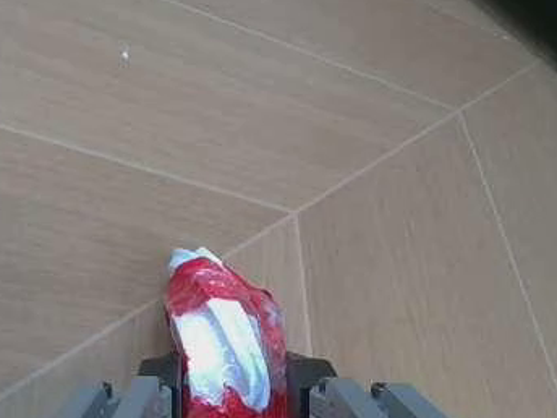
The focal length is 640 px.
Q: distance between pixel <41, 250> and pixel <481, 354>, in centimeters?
Best guess: 17.6 cm.
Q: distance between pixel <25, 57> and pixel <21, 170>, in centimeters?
Best guess: 6.1 cm.
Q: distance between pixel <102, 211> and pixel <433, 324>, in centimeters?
Best guess: 13.8 cm.
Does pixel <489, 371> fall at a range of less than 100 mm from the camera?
Nope.
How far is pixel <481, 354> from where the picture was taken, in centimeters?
About 26.3 cm.
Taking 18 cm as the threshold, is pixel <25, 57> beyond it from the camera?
Yep.
